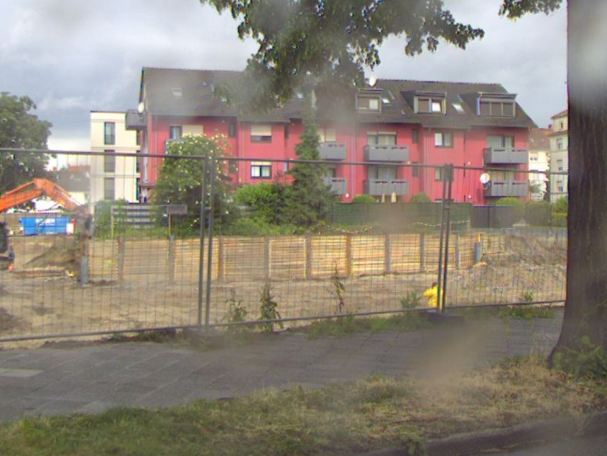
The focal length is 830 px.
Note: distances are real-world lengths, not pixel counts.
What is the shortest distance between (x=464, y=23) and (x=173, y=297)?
27.3 metres

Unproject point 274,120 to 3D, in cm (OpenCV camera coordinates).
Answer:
(-240, -839, 6696)

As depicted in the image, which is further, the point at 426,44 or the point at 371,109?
the point at 371,109

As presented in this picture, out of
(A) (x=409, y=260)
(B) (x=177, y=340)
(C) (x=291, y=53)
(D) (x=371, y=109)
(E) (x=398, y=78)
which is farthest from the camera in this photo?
(E) (x=398, y=78)

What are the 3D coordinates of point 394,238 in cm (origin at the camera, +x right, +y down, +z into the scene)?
(593, 59, 5483)

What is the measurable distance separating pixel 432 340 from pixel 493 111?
67.7 m

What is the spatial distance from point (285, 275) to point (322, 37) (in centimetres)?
4105

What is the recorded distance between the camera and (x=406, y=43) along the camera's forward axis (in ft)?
29.8

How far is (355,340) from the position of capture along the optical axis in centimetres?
894

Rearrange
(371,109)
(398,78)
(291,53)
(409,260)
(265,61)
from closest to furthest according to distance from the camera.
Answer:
(291,53)
(265,61)
(409,260)
(371,109)
(398,78)

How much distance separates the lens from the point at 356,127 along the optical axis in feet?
233

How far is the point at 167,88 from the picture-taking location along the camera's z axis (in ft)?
221

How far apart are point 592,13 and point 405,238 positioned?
48.0 metres

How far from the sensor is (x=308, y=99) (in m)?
8.06

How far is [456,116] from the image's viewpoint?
72367 millimetres

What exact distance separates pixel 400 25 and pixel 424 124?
64.9 m

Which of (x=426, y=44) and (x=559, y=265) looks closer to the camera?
(x=559, y=265)

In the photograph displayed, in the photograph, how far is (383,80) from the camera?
2993 inches

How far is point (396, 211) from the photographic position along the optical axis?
192ft

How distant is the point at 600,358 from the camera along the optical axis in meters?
7.26

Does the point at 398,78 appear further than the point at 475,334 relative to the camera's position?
Yes

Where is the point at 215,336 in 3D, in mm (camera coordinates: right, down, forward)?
(-942, 1105, 8904)

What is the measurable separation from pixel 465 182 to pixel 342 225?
2278 cm
